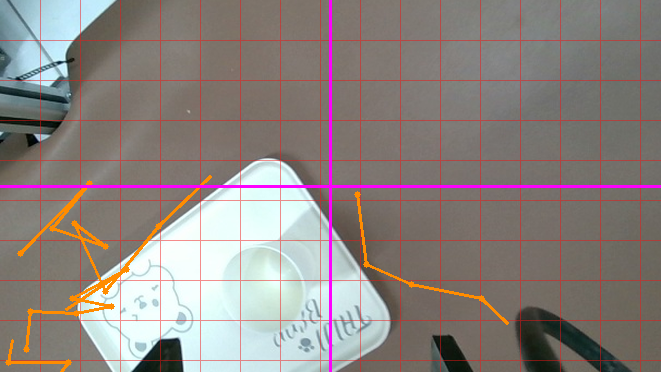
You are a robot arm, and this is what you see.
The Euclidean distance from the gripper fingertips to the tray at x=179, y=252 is 33.4 centimetres.
